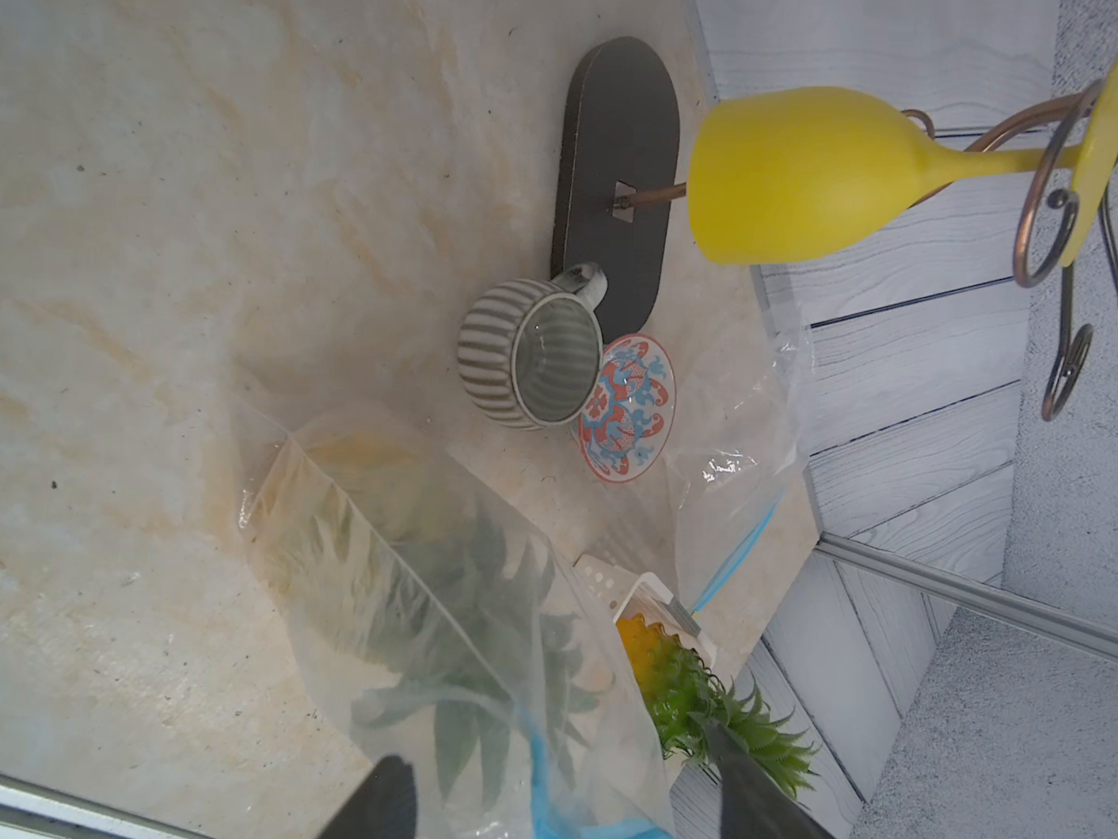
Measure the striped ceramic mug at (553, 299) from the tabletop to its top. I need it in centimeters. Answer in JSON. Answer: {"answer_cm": 7.4}
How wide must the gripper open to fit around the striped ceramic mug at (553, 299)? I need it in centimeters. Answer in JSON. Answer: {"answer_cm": 10.7}
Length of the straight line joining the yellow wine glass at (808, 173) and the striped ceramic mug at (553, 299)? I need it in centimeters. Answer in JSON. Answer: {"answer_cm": 16.8}
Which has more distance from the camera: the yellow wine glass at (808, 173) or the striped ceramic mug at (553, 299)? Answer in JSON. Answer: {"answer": "striped ceramic mug"}
